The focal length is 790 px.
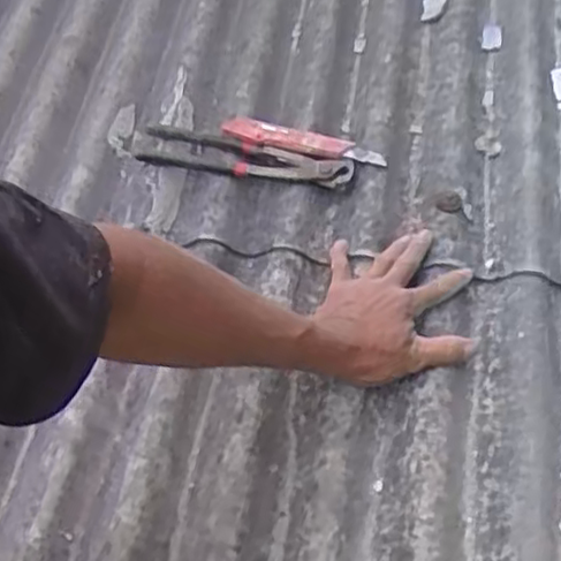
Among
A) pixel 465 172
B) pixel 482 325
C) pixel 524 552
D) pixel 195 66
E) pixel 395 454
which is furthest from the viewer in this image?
pixel 195 66

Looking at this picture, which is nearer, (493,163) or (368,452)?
(368,452)

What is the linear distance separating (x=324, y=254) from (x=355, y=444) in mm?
190

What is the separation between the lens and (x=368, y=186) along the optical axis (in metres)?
0.78

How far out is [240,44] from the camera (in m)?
0.90

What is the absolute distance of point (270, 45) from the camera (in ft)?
2.91

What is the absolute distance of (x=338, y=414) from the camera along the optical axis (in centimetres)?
65.5

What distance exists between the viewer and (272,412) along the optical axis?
0.68 m

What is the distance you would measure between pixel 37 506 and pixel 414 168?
480 mm

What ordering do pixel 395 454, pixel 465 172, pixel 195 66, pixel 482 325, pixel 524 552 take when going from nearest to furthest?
pixel 524 552, pixel 395 454, pixel 482 325, pixel 465 172, pixel 195 66

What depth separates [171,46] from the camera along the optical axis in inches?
35.80

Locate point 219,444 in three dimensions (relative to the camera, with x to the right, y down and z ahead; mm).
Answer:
(-50, 135, 655)

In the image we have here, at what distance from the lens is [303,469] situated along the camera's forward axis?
0.64m

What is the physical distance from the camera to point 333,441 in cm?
64.2

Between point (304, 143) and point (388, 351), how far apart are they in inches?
9.81

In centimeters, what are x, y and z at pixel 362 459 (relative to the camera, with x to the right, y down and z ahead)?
(6.6, 14.5, 64.7)

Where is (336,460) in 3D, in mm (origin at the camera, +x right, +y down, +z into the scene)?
(45, 143, 633)

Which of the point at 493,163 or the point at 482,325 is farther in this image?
the point at 493,163

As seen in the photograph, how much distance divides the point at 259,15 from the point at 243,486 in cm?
55.7

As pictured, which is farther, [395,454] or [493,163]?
[493,163]

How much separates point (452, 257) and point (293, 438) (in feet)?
0.73

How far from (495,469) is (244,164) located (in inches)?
14.48

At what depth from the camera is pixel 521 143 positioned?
797 mm
